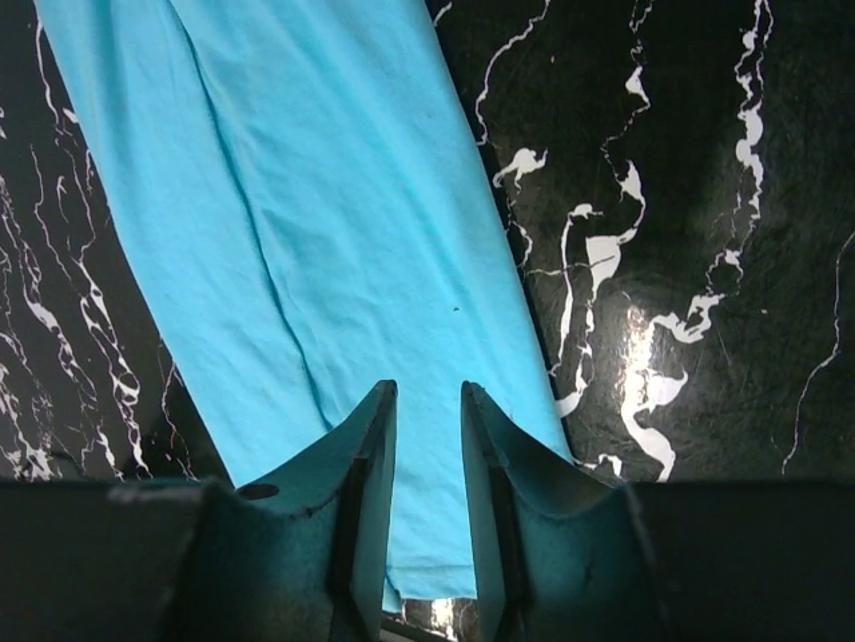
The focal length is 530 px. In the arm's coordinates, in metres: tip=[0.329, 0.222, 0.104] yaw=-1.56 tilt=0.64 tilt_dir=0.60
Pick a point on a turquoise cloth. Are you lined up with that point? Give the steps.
Turquoise cloth: pixel (283, 146)
Going straight down, the gripper lands at: (506, 306)
Offset right in the image ≈ -0.101 m
Offset up in the image ≈ 0.065 m
Image right, in the arm's axes = (cos(yaw), sin(yaw)) = (cos(-1.56), sin(-1.56)) = (0.011, -1.000)
Image up, in the arm's axes = (-sin(yaw), cos(yaw)) = (1.000, 0.011)
Move = offset right × image right + offset up × image up = -0.101 × (0.011, -1.000) + 0.065 × (1.000, 0.011) = (0.064, 0.102) m
New position = tip + move = (0.329, 0.222) + (0.064, 0.102) = (0.393, 0.324) m
Distance to move = √(0.064² + 0.102²) = 0.120 m
Lined up (within 0.02 m)? 0.120 ≥ 0.02, so no
